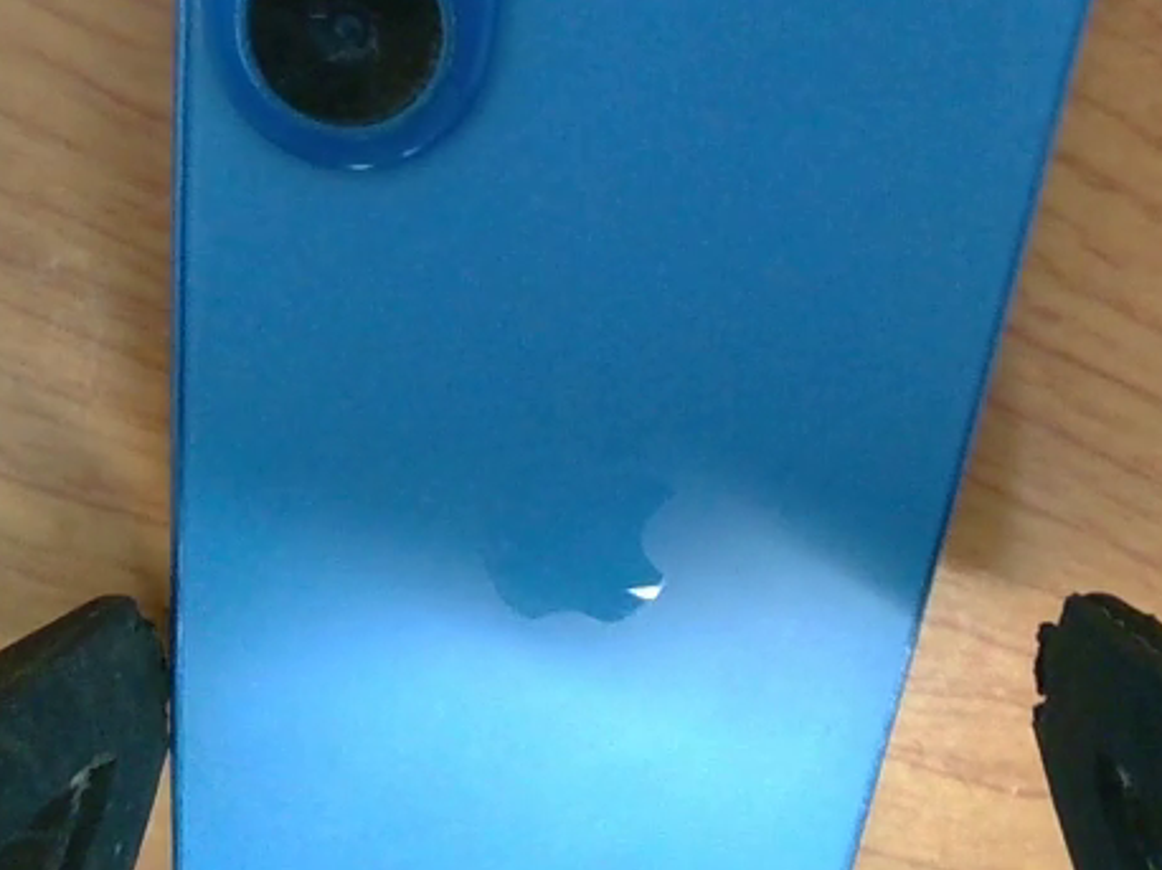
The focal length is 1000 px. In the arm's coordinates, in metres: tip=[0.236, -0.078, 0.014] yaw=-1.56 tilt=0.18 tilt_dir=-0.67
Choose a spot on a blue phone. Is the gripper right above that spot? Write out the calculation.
Blue phone: pixel (633, 19)
Where the gripper would land: (601, 654)
Gap right in the image ≈ 0.003 m
Gap up in the image ≈ 0.059 m
Image right, in the arm's axes = (cos(yaw), sin(yaw)) = (cos(-1.56), sin(-1.56)) = (0.011, -1.000)
Image up, in the arm's axes = (-sin(yaw), cos(yaw)) = (1.000, 0.011)
Move = gap right · image right + gap up · image up = 0.003 · (0.011, -1.000) + 0.059 · (1.000, 0.011) = (0.059, -0.002) m
Goal = tip + move = (0.236, -0.078) + (0.059, -0.002) = (0.295, -0.080) m
Distance to move = √(0.059² + (-0.002)²) = 0.059 m
Lined up (within 0.02 m)? 0.059 ≥ 0.02, so no
